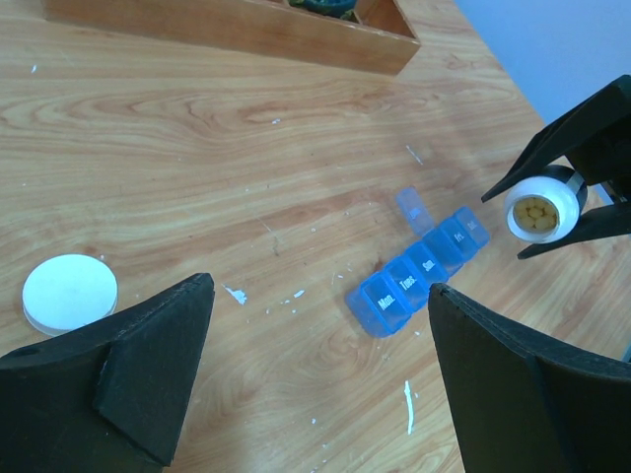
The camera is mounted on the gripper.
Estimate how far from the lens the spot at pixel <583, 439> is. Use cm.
6.2 cm.
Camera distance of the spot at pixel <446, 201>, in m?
0.391 m.
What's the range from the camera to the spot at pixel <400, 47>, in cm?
41.4 cm.
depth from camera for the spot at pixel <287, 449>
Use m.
0.209 m.
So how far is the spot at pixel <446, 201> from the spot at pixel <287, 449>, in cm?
27.9 cm.
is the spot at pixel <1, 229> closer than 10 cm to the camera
No.
